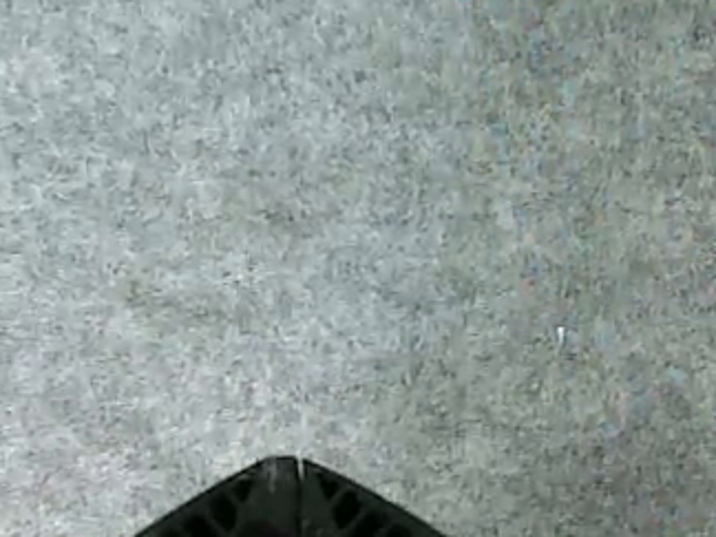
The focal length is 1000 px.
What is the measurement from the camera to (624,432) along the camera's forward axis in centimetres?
22.7

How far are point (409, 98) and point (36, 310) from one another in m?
0.092

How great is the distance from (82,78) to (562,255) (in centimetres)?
10.8

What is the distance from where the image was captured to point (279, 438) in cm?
22.4

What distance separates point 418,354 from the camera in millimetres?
222

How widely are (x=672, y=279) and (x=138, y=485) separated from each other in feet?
0.417

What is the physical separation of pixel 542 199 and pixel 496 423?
51 millimetres

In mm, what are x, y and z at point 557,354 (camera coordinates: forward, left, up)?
(223, -44, -19)

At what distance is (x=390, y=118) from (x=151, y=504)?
102 mm

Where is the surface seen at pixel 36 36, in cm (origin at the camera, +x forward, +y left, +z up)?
(20.6, 6.5, 4.7)

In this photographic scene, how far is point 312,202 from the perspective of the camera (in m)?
0.215

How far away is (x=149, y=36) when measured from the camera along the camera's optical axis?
0.207 meters

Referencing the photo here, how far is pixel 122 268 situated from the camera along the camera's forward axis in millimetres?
216

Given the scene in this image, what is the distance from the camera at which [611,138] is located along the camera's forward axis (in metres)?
0.215

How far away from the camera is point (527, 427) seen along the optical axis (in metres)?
0.226

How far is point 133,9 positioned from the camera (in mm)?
206

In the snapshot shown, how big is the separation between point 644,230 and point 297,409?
0.085 metres

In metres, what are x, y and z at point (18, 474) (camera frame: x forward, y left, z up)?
(0.223, 0.076, -0.046)
